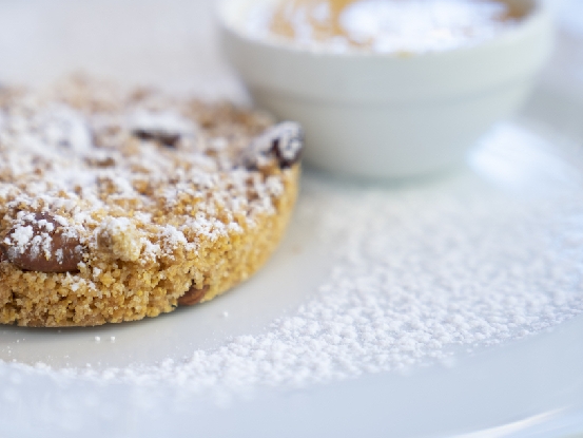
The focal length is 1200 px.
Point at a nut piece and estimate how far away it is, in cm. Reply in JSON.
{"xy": [41, 246], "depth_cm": 22.8}
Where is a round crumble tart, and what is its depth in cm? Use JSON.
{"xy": [63, 201], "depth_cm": 23.8}
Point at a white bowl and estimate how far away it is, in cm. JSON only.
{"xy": [388, 84], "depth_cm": 27.0}
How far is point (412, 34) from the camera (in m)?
0.282
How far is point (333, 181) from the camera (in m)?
0.291
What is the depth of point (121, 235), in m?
0.226
